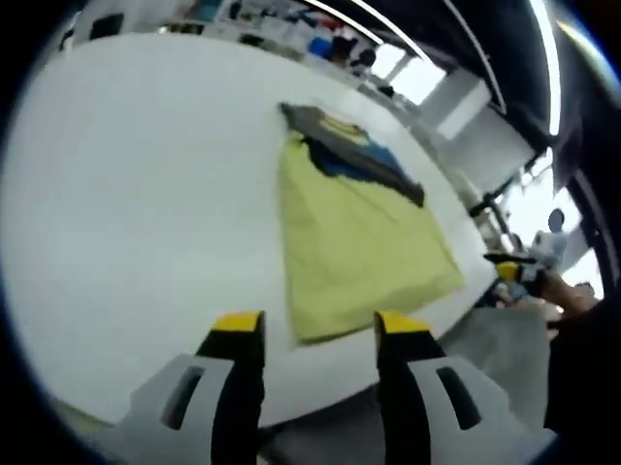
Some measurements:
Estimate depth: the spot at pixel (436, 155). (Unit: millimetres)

3094 millimetres

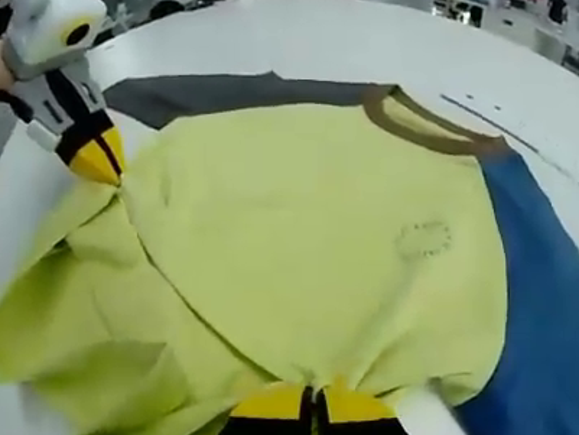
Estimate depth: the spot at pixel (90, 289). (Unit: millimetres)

161 millimetres

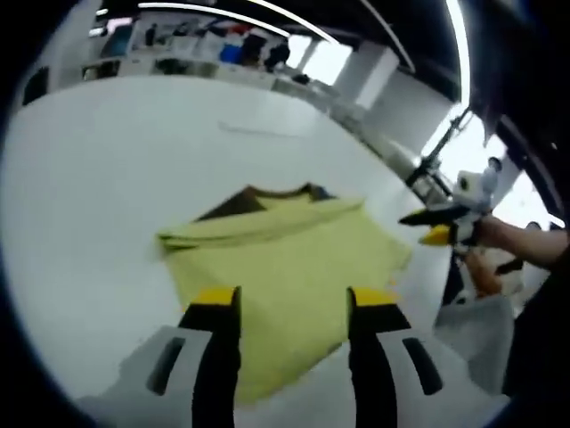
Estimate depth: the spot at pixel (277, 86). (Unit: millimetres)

2412 millimetres

